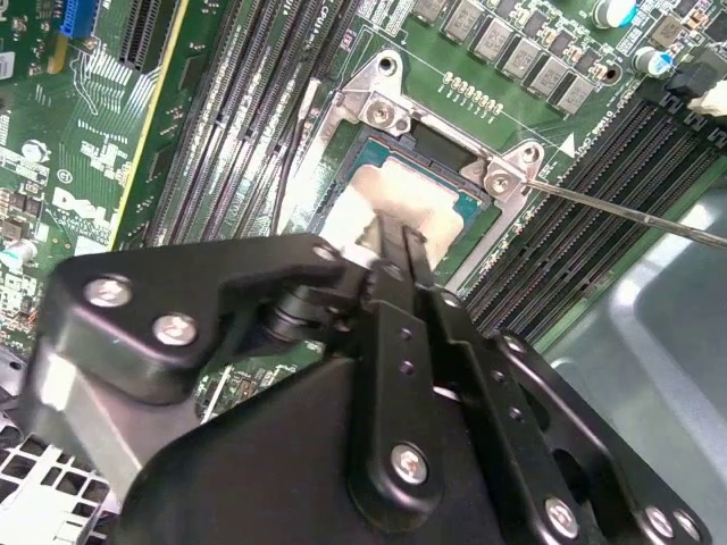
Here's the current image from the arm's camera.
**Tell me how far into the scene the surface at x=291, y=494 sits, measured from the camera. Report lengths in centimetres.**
5.7 cm

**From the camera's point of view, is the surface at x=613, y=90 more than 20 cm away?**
no

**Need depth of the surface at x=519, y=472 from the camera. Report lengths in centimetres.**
7.0 cm

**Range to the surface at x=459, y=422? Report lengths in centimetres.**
8.6 cm

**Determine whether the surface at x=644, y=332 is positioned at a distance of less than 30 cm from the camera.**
yes

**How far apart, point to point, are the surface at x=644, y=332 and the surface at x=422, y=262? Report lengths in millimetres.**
91 mm

